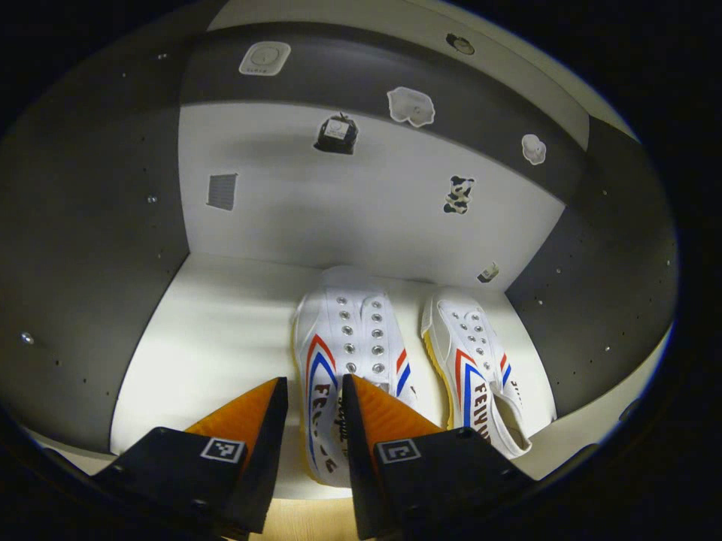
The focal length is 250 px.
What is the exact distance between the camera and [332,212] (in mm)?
243

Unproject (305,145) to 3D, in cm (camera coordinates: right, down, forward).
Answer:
(-4.4, -12.7, 18.3)

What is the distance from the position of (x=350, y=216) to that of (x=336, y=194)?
33mm

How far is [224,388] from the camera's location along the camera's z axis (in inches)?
5.50

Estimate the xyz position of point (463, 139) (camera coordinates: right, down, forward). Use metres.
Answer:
(0.112, -0.149, 0.195)

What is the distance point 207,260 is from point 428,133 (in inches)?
11.19

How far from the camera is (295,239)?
258mm

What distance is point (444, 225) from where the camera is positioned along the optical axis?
10.88 inches

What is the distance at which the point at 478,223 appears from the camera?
284mm

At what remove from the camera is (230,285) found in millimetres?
221

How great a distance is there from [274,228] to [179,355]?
0.175 m

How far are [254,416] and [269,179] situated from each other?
8.46 inches

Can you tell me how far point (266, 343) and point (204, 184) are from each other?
7.29 inches

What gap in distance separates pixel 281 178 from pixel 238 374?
0.201m

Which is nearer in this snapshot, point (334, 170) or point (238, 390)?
point (238, 390)

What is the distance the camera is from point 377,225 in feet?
0.864

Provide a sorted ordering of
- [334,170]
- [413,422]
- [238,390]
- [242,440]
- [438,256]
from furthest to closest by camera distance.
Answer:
[438,256], [334,170], [238,390], [413,422], [242,440]

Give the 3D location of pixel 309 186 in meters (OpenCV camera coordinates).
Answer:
(-0.047, -0.093, 0.216)

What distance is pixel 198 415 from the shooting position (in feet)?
0.372

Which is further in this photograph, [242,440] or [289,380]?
[289,380]

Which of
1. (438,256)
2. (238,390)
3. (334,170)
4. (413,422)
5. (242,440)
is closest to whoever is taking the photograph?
(242,440)

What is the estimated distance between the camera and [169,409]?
0.106 meters
